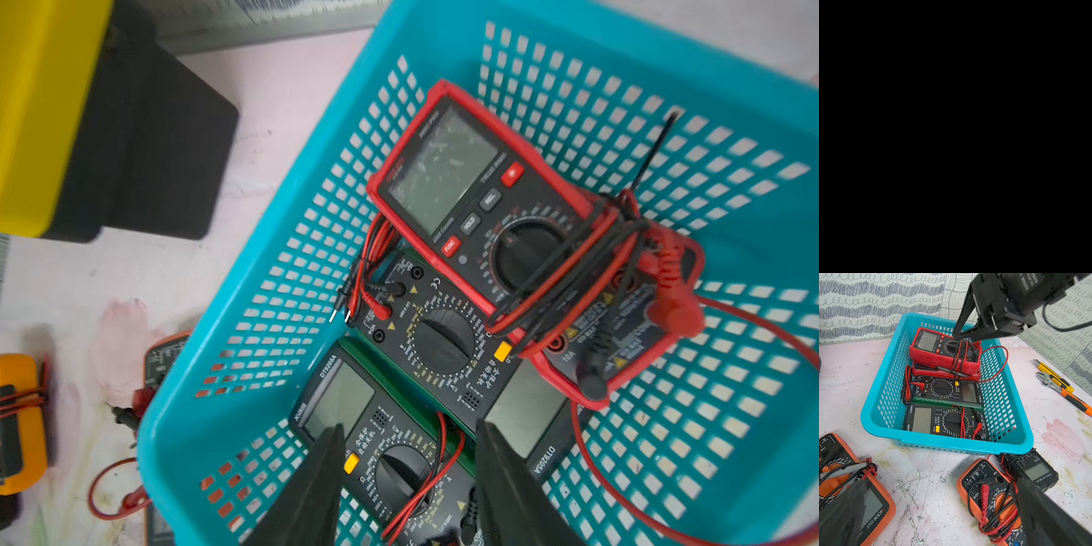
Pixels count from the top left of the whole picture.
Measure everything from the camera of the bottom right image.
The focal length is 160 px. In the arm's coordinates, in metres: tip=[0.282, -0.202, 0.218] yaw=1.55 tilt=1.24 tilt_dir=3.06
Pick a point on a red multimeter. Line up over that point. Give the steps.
Red multimeter: at (939, 349)
Spot straight below the gripper: (921, 534)
Gap right in the image: about 0.009 m
Gap up in the image: about 0.314 m
Image right, in the arm's axes = (cos(yaw), sin(yaw)) = (cos(1.55), sin(1.55)) = (0.021, 1.000)
Image up, in the arm's axes = (-sin(yaw), cos(yaw)) = (-1.000, 0.021)
Move = gap right * image right + gap up * image up = 0.009 * (0.021, 1.000) + 0.314 * (-1.000, 0.021) = (-0.314, 0.016) m
Target = tip + move = (0.282, -0.202) + (-0.314, 0.016) = (-0.032, -0.186) m
Distance to move = sqrt((-0.314)^2 + 0.016^2) = 0.314 m
Lined up before the move (within 0.02 m)? 0.314 >= 0.02, so no
